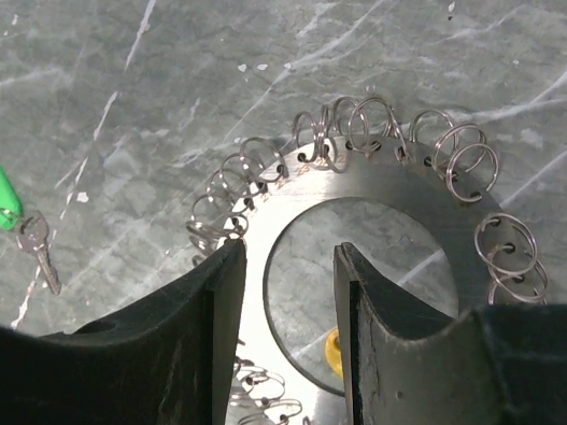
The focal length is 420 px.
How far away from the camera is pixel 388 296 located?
0.090 meters

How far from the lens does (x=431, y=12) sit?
0.168m

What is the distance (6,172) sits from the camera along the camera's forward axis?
27.5cm

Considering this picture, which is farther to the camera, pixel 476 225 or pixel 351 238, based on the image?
pixel 351 238

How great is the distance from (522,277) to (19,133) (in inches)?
11.40

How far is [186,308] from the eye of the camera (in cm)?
8.8

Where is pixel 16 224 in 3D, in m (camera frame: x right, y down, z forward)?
(-0.165, 0.007, 0.269)

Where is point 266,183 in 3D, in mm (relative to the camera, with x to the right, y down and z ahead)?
(-8, -14, 199)

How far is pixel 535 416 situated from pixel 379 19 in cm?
17.9

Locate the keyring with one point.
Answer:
(384, 184)

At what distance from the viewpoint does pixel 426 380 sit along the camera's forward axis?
0.157 feet

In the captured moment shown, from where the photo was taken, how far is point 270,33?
198 mm

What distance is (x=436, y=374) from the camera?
0.045m

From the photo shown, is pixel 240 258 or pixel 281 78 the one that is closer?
pixel 240 258

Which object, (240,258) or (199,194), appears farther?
(199,194)

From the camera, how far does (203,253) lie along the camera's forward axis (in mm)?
215

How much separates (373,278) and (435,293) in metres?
0.079

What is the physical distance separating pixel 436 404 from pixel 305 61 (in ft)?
0.561
